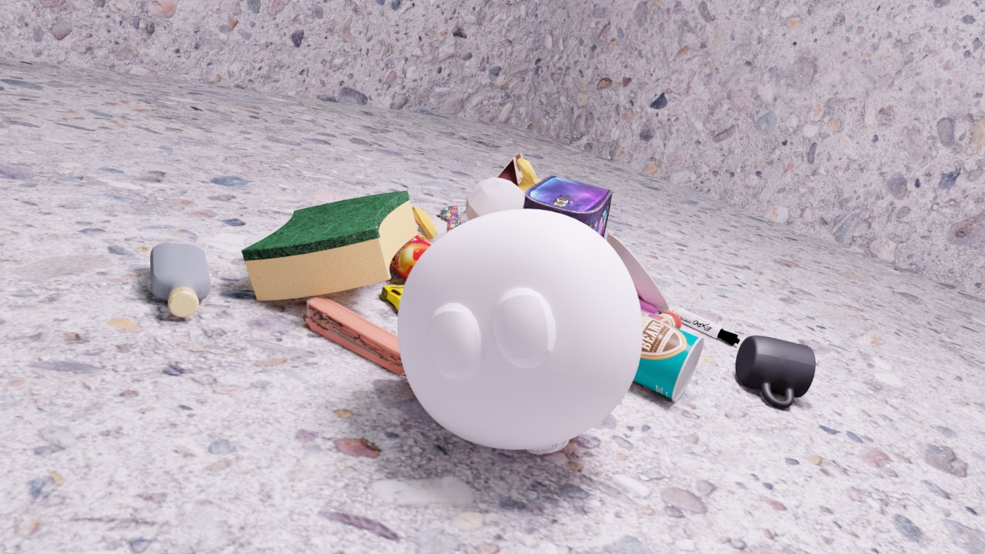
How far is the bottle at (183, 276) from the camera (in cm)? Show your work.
Opposite edges: (178, 243), (178, 317)
Real size ≈ 9.9 cm
Size in the image = 317 - 243 = 74 px
Focal length ≈ 710 px
Distance = focal length · real size / size in the image = 710 · 9.9 / 74 = 95.0 cm
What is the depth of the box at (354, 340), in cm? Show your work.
Opposite edges: (306, 307), (400, 356)
Real size ≈ 13.9 cm
Size in the image = √((400 - 306)² + (356 - 307)²) = 106 px
Distance = focal length · real size / size in the image = 710 · 13.9 / 106 = 93.1 cm
